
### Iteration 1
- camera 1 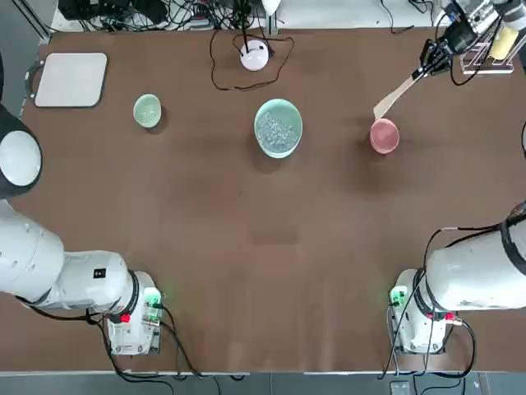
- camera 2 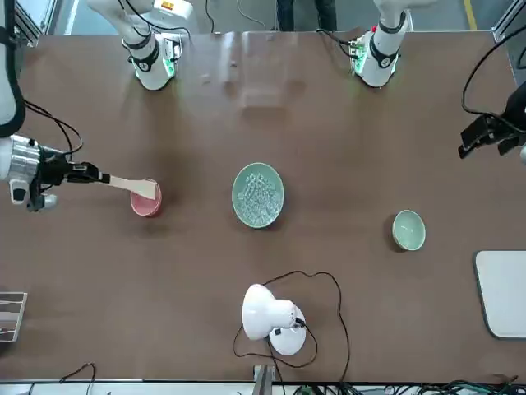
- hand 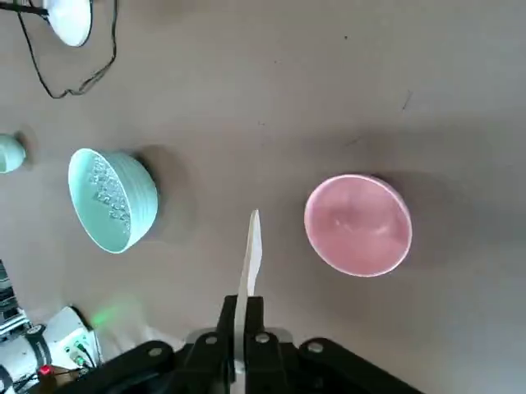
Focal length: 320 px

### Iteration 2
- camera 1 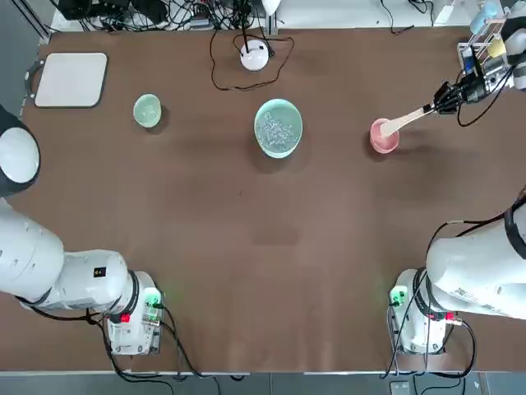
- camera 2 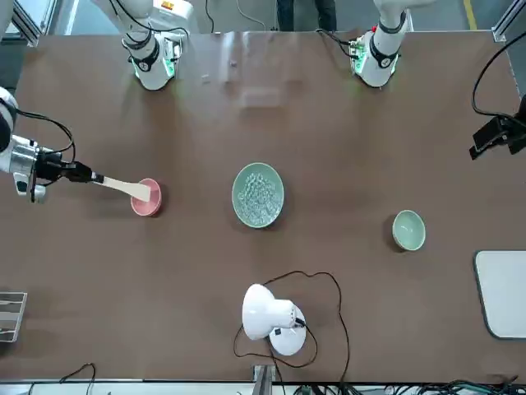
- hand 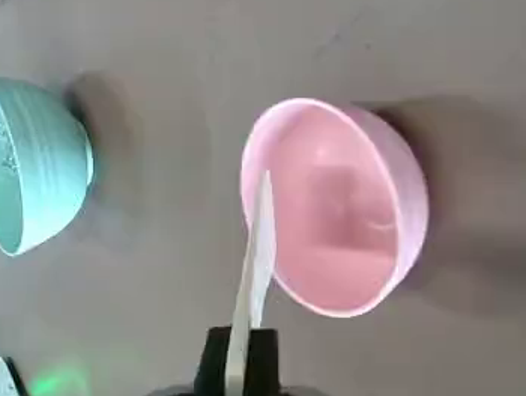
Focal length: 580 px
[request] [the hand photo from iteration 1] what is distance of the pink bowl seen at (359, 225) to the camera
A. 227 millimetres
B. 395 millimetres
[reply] B.
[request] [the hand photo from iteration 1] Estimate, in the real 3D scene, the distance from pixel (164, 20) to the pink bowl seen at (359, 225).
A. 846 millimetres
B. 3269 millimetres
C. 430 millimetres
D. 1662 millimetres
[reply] C.
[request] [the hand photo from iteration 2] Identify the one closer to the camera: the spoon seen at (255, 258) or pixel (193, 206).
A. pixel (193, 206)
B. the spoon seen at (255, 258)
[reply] B.
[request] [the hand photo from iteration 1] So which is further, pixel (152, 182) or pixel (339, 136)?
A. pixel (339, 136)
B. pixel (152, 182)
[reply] B.
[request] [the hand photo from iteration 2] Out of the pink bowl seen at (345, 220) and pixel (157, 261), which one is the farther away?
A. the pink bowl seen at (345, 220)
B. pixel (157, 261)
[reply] B.
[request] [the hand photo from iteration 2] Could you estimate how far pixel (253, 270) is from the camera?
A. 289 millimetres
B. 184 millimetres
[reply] B.
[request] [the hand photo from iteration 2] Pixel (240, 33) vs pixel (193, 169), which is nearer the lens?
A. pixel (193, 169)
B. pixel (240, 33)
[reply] B.
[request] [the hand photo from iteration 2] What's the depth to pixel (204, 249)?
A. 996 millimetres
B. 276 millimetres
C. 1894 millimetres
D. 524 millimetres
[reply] D.
